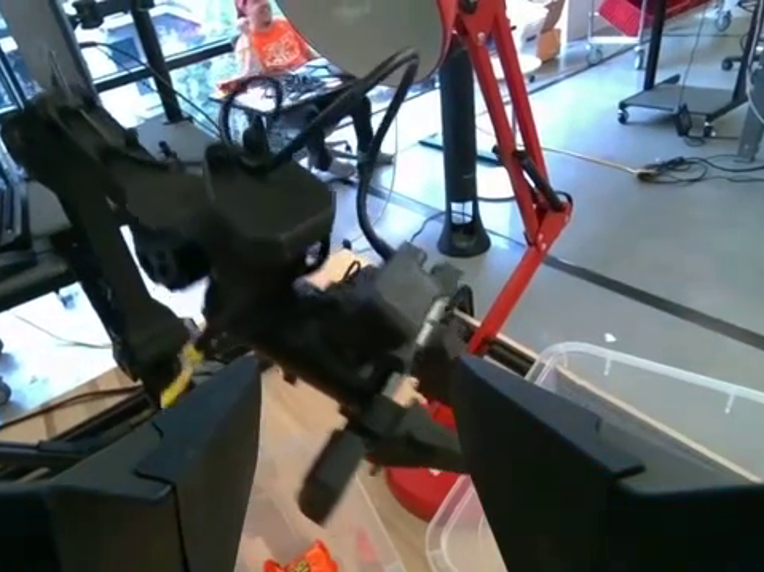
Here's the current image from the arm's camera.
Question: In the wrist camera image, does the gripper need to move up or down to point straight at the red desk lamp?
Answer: up

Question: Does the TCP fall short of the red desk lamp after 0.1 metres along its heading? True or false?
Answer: true

